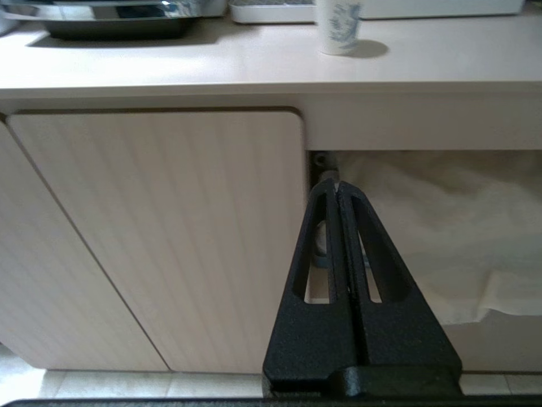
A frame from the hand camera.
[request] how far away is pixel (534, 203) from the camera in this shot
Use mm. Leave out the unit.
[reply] 683
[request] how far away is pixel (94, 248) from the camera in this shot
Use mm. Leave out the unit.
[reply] 720
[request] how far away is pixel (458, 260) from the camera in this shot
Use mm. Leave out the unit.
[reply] 763
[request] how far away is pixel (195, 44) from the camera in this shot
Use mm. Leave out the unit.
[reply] 581
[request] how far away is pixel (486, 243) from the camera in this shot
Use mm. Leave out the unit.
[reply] 739
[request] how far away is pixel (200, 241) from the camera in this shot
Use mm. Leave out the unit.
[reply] 673
